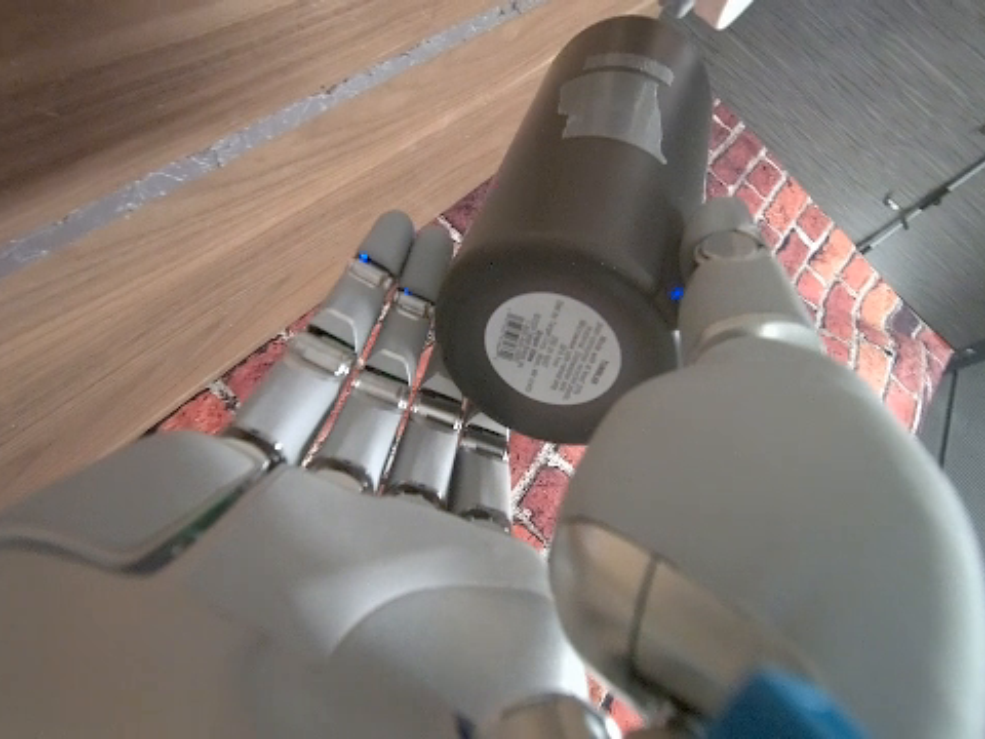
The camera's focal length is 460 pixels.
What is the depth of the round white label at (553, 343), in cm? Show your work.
True size ≈ 2.6 cm
Edges: (553, 294), (553, 403)
Size in pixels = 403 - 294 = 109 px
Distance = focal length * true size / size in pixels = 460 * 2.6 / 109 = 11.0 cm
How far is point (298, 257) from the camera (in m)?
0.476
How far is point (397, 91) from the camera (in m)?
0.417
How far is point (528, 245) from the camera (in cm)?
9.9
